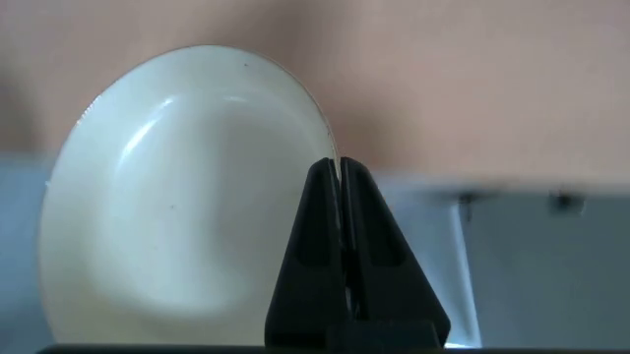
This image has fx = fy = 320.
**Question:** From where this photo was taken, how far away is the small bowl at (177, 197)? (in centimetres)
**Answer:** 15.7 cm

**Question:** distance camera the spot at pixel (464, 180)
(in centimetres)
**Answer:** 19.7 cm

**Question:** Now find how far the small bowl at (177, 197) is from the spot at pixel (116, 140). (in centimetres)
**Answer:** 4.2 cm

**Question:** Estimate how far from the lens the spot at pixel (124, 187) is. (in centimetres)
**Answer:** 15.8 cm

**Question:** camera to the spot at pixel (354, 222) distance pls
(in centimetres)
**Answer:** 9.0 cm

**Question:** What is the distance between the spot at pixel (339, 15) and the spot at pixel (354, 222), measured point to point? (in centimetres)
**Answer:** 20.4 cm

